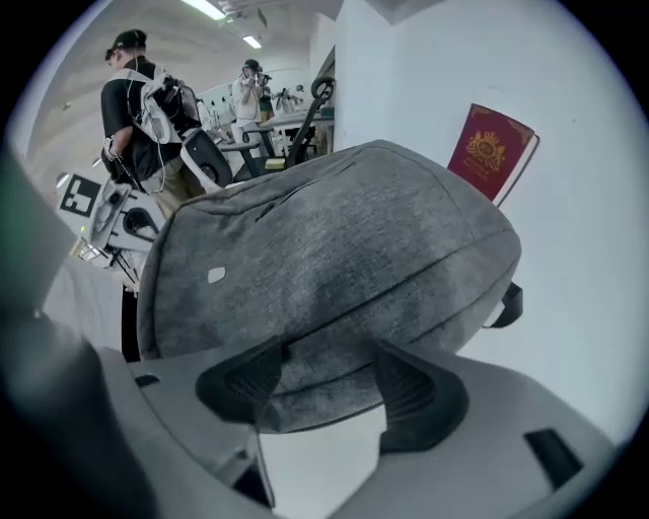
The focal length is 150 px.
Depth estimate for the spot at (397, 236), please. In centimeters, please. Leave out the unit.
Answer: 12
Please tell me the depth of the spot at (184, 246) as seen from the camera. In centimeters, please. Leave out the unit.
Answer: 16
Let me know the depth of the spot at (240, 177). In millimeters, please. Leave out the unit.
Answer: 1008
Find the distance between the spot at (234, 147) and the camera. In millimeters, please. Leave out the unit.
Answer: 672
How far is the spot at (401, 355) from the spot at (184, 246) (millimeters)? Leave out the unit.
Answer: 252
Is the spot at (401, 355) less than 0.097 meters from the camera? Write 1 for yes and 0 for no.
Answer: 1
